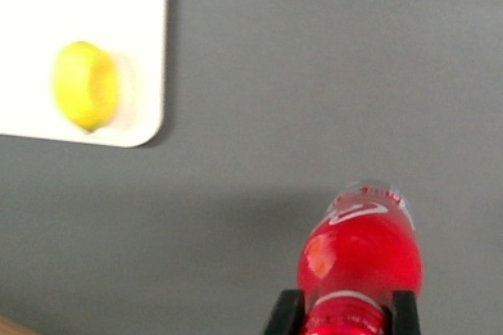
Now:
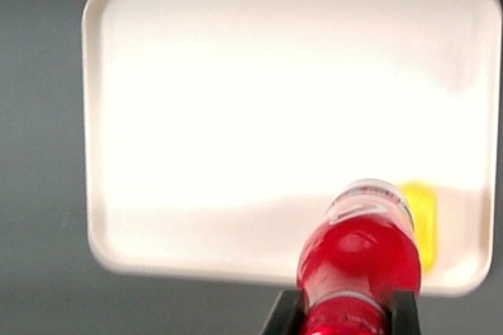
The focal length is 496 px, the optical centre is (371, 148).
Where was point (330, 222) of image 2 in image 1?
moved
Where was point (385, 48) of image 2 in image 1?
out of view
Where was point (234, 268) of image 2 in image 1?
out of view
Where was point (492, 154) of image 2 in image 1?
[163, 19]
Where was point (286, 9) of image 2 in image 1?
out of view
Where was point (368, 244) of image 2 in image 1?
moved
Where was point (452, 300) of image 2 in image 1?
[131, 147]
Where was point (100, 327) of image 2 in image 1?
out of view
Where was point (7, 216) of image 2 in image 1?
out of view
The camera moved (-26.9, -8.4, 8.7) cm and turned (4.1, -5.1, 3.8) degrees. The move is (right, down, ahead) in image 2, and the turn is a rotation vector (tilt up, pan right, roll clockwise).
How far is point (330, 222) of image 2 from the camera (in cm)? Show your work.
In image 1: it moved, so can't triangulate
Depth ≈ 18.6 cm
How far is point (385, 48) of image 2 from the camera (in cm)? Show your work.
In image 1: out of view, so can't triangulate
Depth ≈ 41.9 cm
